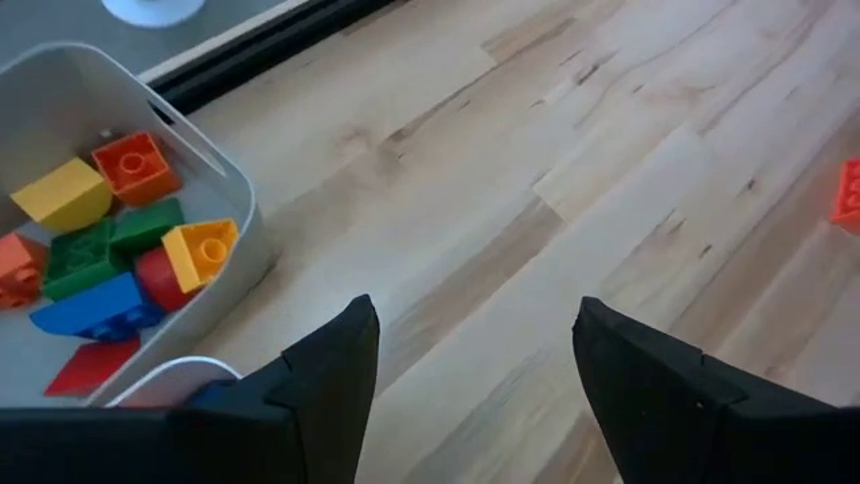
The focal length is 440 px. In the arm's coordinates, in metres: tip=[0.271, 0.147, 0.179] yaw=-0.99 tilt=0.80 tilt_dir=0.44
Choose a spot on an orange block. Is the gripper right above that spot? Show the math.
Orange block: pixel (141, 176)
Going straight down, the gripper lands at: (412, 396)
Gap right in the image ≈ -0.165 m
Gap up in the image ≈ 0.114 m
Image right, in the arm's axes = (cos(yaw), sin(yaw)) = (cos(-0.99), sin(-0.99)) = (0.549, -0.836)
Image up, in the arm's axes = (-sin(yaw), cos(yaw)) = (0.836, 0.549)
Move = gap right × image right + gap up × image up = -0.165 × (0.549, -0.836) + 0.114 × (0.836, 0.549) = (0.005, 0.201) m
Goal = tip + move = (0.271, 0.147) + (0.005, 0.201) = (0.276, 0.348) m
Length of the move = √(0.005² + 0.201²) = 0.201 m
Lined up (within 0.02 m)? 0.201 ≥ 0.02, so no
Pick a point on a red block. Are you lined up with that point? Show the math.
Red block: pixel (153, 269)
Going straight down, the gripper lands at: (412, 396)
Gap right in the image ≈ -0.146 m
Gap up in the image ≈ 0.059 m
Image right, in the arm's axes = (cos(yaw), sin(yaw)) = (cos(-0.99), sin(-0.99)) = (0.549, -0.836)
Image up, in the arm's axes = (-sin(yaw), cos(yaw)) = (0.836, 0.549)
Move = gap right × image right + gap up × image up = -0.146 × (0.549, -0.836) + 0.059 × (0.836, 0.549) = (-0.031, 0.154) m
Goal = tip + move = (0.271, 0.147) + (-0.031, 0.154) = (0.240, 0.301) m
Length of the move = √((-0.031)² + 0.154²) = 0.157 m
Lined up (within 0.02 m)? 0.157 ≥ 0.02, so no
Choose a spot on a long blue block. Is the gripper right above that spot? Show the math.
Long blue block: pixel (102, 315)
Going straight down, the gripper lands at: (412, 396)
Gap right in the image ≈ -0.162 m
Gap up in the image ≈ 0.032 m
Image right, in the arm's axes = (cos(yaw), sin(yaw)) = (cos(-0.99), sin(-0.99)) = (0.549, -0.836)
Image up, in the arm's axes = (-sin(yaw), cos(yaw)) = (0.836, 0.549)
Move = gap right × image right + gap up × image up = -0.162 × (0.549, -0.836) + 0.032 × (0.836, 0.549) = (-0.062, 0.153) m
Goal = tip + move = (0.271, 0.147) + (-0.062, 0.153) = (0.209, 0.300) m
Length of the move = √((-0.062)² + 0.153²) = 0.165 m
Lined up (within 0.02 m)? 0.165 ≥ 0.02, so no
